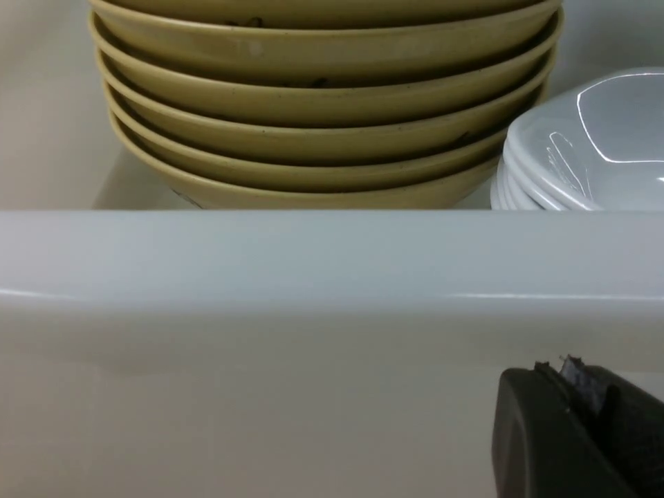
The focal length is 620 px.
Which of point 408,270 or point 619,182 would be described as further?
point 619,182

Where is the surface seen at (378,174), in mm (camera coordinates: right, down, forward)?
(19, -30, 252)

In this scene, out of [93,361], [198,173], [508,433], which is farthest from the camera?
[198,173]

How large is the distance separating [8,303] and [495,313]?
0.315 ft

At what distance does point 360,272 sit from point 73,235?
0.062 meters

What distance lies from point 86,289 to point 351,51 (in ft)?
0.440

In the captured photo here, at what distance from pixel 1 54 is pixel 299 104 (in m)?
0.163

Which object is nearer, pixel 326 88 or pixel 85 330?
pixel 85 330

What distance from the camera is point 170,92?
0.812 ft

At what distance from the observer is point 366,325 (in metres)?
0.124

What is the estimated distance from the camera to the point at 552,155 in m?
0.239

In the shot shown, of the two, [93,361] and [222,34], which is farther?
[222,34]

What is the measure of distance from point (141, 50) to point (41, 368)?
149 mm

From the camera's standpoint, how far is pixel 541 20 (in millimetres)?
255

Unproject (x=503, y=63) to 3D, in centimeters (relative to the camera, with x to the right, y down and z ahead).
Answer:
(6.6, -7.2, 24.6)

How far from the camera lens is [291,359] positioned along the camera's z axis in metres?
0.133

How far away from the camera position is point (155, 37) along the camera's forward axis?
232 millimetres

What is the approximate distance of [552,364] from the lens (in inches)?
5.24

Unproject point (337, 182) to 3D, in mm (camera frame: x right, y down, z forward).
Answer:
(2, -27, 253)

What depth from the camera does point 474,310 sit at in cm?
12.3

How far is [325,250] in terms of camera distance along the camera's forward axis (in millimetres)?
130

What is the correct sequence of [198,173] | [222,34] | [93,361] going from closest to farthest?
[93,361], [222,34], [198,173]

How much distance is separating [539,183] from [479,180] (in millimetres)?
72
